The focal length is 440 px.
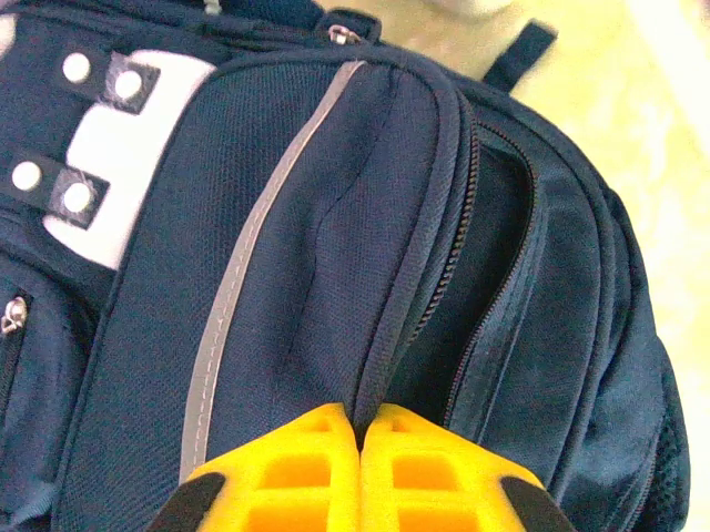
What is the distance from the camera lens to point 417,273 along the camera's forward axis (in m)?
0.09

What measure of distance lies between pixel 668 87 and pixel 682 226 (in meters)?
0.11

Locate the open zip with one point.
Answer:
(494, 255)

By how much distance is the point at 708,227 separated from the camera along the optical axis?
303mm

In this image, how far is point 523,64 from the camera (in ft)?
1.06

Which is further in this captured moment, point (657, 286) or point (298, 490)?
point (657, 286)

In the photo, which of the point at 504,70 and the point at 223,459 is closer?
the point at 223,459

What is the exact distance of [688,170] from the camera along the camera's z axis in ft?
1.02

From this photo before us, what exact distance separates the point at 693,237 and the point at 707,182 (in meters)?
0.04

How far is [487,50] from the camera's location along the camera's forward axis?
34.0 centimetres

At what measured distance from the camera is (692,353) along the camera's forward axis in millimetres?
287

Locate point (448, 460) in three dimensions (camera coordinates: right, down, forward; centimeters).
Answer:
(1.5, 3.1, 7.0)

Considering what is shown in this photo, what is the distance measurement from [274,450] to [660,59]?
40.5 centimetres

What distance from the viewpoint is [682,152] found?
315 millimetres

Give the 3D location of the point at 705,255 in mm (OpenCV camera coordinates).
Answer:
(243, -7, 299)

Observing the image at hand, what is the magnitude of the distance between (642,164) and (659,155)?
0.57 inches

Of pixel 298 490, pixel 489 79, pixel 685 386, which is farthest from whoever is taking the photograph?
pixel 489 79

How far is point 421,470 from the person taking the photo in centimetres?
7.2
